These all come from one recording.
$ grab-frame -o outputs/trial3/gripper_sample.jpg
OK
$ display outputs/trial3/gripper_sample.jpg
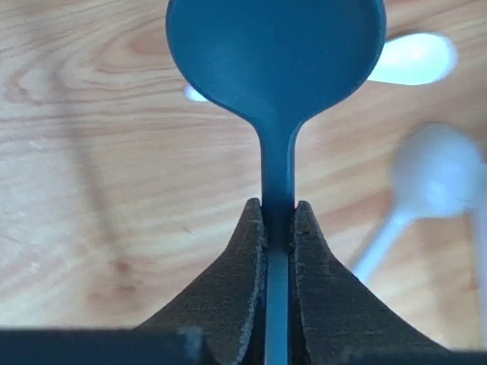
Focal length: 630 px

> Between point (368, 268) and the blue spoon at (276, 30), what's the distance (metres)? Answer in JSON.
{"value_m": 0.222}
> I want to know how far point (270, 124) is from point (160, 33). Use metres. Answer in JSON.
{"value_m": 0.161}
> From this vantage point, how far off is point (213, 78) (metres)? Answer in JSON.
{"value_m": 0.130}
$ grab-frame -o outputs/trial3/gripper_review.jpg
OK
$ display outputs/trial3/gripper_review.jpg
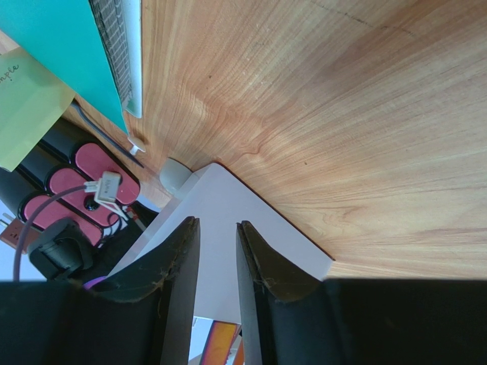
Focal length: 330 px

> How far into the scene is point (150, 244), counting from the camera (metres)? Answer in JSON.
{"value_m": 0.247}
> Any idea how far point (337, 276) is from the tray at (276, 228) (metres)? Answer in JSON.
{"value_m": 0.109}
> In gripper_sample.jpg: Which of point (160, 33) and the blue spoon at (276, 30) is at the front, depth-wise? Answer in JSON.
{"value": "blue spoon at (276, 30)"}
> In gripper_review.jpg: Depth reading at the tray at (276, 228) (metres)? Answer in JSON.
{"value_m": 0.280}
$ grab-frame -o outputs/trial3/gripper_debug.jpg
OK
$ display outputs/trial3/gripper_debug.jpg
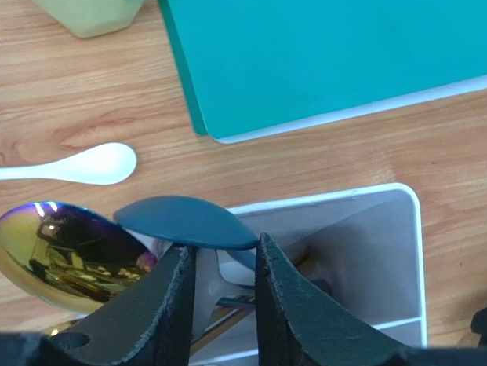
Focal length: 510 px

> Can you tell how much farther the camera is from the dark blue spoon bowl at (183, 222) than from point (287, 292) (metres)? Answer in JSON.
{"value_m": 0.039}
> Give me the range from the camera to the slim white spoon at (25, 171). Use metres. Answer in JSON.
{"value_m": 0.293}
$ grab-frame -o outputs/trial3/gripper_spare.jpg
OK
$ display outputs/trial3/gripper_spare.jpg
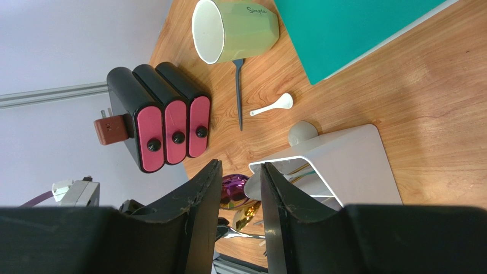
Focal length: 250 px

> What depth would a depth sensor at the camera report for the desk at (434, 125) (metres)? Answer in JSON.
{"value_m": 0.249}
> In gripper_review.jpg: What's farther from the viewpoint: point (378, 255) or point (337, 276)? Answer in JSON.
{"value": "point (337, 276)"}
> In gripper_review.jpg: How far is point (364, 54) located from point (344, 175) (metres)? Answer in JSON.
{"value_m": 0.076}
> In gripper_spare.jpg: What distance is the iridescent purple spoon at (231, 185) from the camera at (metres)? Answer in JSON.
{"value_m": 0.286}
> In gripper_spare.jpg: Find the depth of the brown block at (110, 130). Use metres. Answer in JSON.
{"value_m": 0.528}
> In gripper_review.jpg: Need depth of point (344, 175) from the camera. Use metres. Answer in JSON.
{"value_m": 0.169}
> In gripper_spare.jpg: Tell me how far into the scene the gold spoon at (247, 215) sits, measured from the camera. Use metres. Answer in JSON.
{"value_m": 0.297}
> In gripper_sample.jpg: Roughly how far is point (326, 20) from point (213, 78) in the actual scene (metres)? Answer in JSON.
{"value_m": 0.026}
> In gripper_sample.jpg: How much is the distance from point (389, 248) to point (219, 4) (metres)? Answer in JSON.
{"value_m": 0.233}
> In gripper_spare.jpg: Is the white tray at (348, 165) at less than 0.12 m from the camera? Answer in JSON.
{"value": false}
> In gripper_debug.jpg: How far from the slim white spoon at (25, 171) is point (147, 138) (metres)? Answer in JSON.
{"value_m": 0.075}
